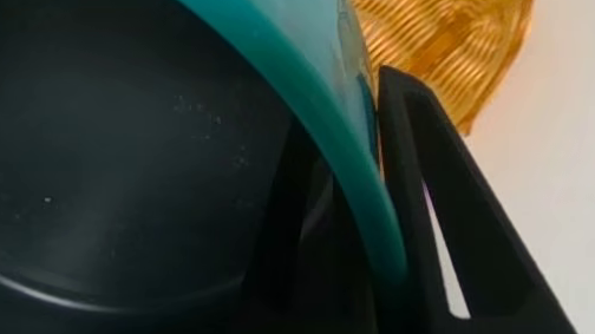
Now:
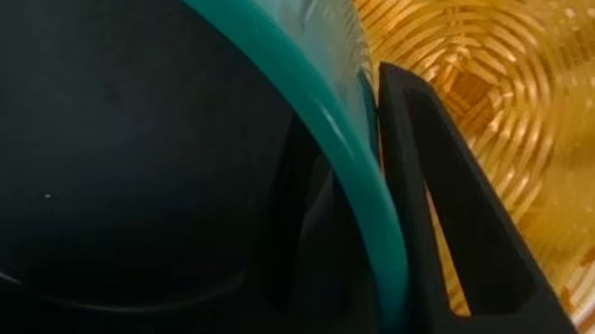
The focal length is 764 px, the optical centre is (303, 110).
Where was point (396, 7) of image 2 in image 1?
out of view
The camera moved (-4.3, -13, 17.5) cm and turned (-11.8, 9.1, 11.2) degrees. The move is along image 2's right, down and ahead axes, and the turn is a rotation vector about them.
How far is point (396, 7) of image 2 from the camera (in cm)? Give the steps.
In image 1: out of view, so can't triangulate
Estimated depth ≈ 20.4 cm
